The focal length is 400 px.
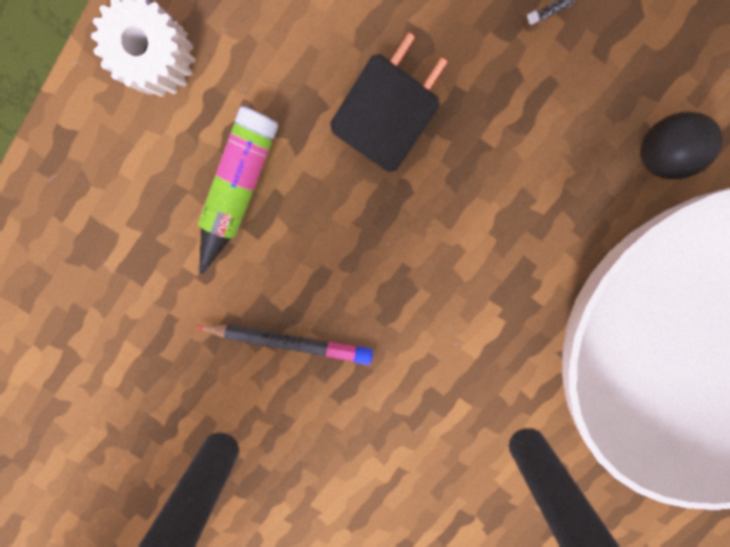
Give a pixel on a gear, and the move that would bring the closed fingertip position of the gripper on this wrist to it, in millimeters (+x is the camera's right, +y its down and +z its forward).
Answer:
(131, 40), offset (-110, -159, 64)

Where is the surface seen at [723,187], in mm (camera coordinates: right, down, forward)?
(188, -45, 209)

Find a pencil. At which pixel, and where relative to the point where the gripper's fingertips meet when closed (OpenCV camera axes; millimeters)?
(291, 342), offset (-43, -13, 99)

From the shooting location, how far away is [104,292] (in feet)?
0.72

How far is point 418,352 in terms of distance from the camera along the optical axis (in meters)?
0.23

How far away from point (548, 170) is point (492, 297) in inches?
2.86

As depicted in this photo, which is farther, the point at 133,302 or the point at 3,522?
the point at 3,522

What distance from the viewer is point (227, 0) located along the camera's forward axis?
189 mm

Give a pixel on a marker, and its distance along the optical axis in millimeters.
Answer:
(234, 183), 190 millimeters

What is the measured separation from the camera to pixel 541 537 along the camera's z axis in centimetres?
25.6

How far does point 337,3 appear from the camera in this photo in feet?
0.62

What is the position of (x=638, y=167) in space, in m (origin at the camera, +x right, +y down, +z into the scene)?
(0.142, -0.055, 0.206)

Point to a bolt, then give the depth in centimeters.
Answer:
(543, 13), 18.6 centimeters

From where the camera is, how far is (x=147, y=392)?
0.23 meters

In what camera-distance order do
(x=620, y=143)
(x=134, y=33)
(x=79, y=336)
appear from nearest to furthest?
(x=134, y=33)
(x=620, y=143)
(x=79, y=336)

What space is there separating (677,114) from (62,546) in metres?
0.43

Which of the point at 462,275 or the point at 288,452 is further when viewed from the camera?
the point at 288,452

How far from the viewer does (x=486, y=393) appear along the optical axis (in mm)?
234

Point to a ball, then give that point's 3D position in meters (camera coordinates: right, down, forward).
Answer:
(680, 146), at (0.141, -0.057, 0.177)

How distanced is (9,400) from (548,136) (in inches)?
13.32

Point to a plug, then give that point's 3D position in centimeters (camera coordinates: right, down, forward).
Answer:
[387, 108], at (1.0, -7.7, 18.6)

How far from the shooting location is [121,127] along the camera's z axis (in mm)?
202

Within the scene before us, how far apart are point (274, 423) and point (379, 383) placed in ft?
0.22
